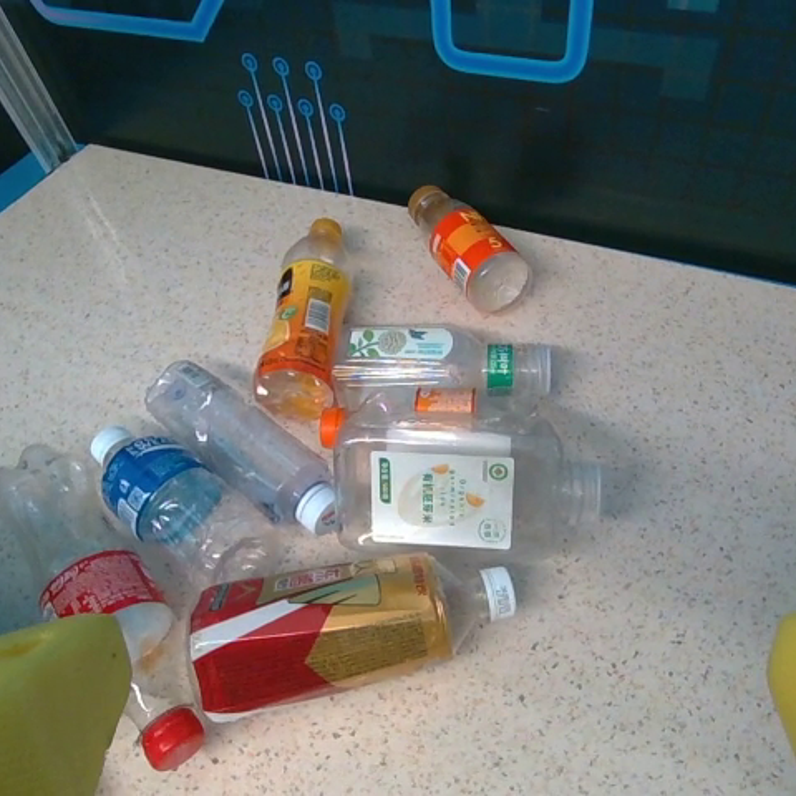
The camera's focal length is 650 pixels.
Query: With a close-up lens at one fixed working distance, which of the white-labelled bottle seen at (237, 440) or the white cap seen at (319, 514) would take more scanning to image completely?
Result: the white-labelled bottle
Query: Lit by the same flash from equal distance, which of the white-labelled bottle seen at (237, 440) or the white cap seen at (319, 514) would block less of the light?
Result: the white cap
